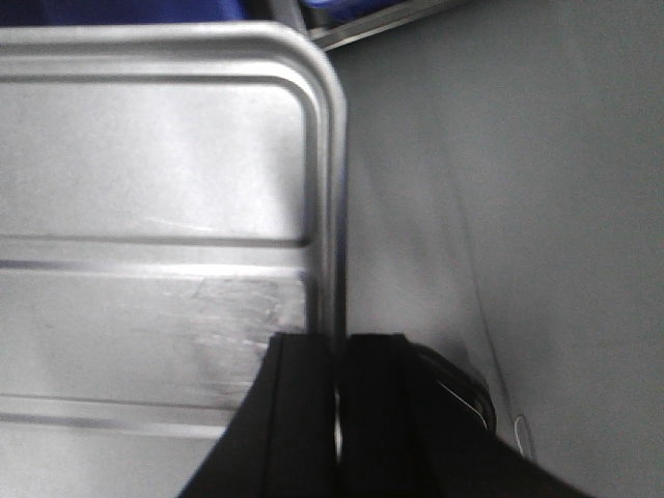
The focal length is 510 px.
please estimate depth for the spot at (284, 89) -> Depth: 11.3 cm.
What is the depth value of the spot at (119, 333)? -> I'd say 13.0 cm.
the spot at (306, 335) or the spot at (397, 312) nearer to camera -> I'd say the spot at (306, 335).
